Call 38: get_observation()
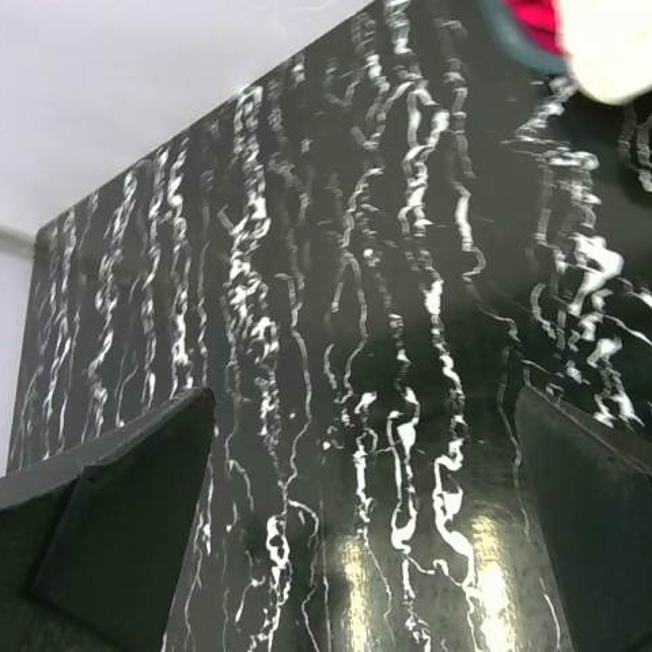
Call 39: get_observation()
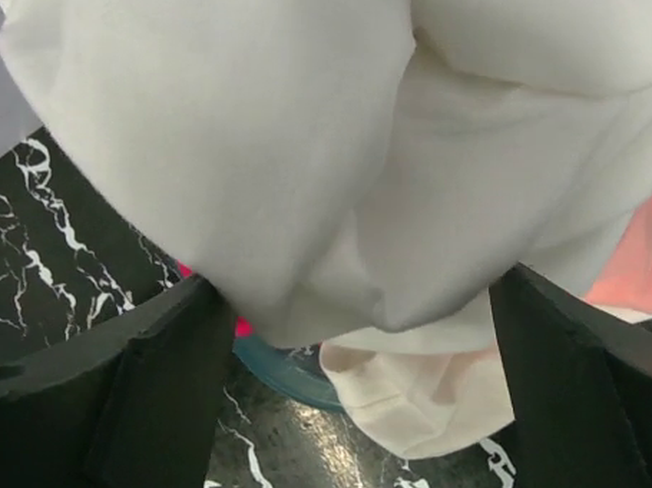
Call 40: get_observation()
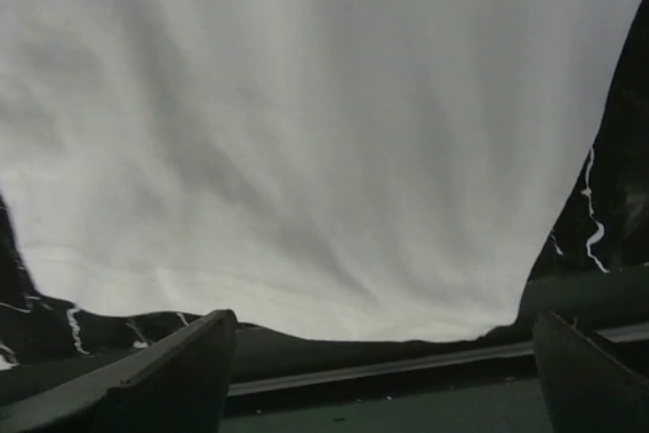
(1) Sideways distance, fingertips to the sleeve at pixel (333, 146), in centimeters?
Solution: 1.6 centimetres to the left.
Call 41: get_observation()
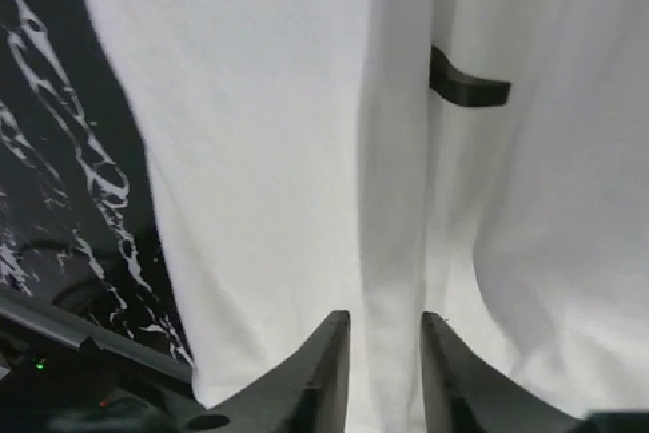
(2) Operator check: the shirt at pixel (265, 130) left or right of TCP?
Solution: Left.
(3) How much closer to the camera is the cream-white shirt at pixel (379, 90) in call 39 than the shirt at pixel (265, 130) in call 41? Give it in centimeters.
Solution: 6.3 centimetres.
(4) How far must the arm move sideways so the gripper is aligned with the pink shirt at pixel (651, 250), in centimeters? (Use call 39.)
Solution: 10.2 centimetres to the right.
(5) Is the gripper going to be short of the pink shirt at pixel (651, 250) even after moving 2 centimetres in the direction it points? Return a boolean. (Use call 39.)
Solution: True
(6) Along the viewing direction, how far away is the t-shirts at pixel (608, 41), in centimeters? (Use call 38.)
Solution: 28.8 centimetres.
